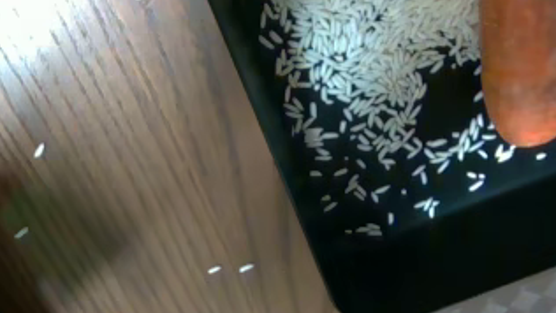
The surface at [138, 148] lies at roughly 0.218 meters from the camera.
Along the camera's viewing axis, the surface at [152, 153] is 0.220 meters out.
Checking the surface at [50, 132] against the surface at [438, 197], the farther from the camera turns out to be the surface at [438, 197].
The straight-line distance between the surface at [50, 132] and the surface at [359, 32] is 0.119 meters.
